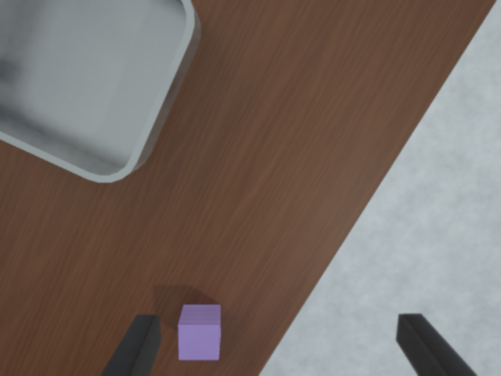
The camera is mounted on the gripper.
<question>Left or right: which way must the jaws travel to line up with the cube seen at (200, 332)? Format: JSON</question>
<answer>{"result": "left"}</answer>
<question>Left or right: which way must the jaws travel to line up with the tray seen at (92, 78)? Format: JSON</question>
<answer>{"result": "left"}</answer>
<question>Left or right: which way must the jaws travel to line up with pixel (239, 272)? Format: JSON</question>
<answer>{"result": "left"}</answer>
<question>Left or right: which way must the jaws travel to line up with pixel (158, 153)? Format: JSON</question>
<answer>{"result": "left"}</answer>
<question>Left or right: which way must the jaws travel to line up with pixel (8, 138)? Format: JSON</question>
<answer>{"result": "left"}</answer>
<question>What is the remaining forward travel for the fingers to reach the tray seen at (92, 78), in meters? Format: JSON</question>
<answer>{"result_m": 0.115}</answer>
